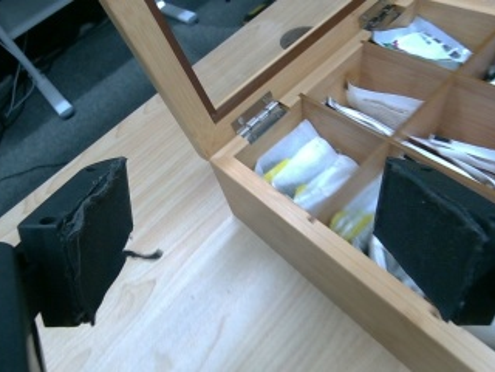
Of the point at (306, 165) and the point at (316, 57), the point at (316, 57) is higher.
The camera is 24 cm above the work surface.
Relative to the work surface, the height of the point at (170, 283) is 0 cm.
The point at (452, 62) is 5 cm above the work surface.
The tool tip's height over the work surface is 15 cm.
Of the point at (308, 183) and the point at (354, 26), the point at (308, 183) is lower.
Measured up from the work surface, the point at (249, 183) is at 7 cm.
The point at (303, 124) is 6 cm above the work surface.
